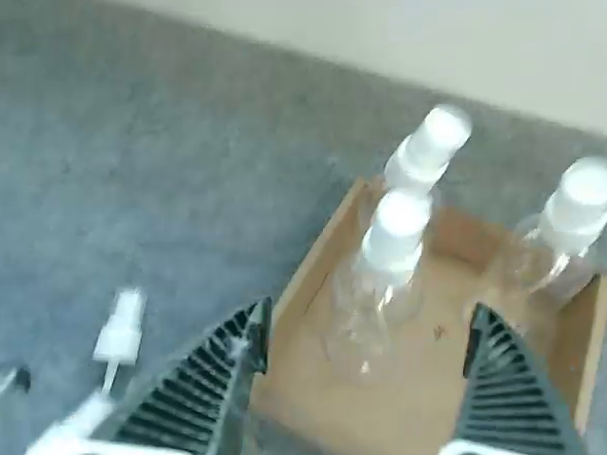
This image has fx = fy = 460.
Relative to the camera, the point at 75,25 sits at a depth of 46.2 centimetres.
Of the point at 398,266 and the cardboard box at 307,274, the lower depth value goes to the point at 398,266.
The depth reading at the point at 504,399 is 8.7 centimetres.
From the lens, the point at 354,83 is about 41.0 centimetres away.
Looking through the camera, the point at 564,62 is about 34.4 centimetres away.
